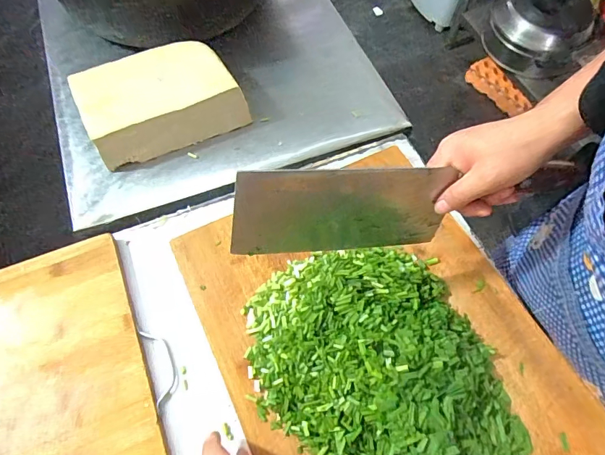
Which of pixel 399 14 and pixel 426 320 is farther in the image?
pixel 399 14

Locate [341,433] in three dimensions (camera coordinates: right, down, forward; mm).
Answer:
(36, 192, 380)

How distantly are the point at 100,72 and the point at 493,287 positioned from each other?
0.575 meters

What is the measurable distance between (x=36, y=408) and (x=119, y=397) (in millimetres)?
79

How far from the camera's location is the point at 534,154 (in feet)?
1.072

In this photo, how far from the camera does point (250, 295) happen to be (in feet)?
1.532

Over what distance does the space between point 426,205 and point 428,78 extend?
5.565 feet

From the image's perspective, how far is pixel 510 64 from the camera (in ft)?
4.983

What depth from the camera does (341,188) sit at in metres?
0.347

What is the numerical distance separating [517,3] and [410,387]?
67.65 inches

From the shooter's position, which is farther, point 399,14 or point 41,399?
point 399,14

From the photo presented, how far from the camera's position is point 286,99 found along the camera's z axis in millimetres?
638

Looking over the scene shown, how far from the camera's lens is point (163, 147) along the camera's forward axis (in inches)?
22.44

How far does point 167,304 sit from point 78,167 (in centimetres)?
24.3

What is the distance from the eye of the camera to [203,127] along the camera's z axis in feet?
1.889

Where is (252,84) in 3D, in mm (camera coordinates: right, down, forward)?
(-79, -225, 642)

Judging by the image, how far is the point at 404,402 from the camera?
0.367 meters

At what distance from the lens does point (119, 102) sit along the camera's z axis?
564 mm

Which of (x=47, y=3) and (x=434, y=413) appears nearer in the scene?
(x=434, y=413)

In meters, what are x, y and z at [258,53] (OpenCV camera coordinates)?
(-0.071, -0.281, 0.662)

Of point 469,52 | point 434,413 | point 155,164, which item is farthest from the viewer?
point 469,52

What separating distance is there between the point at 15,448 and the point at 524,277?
0.563 m

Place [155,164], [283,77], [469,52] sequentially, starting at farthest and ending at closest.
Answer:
[469,52], [283,77], [155,164]
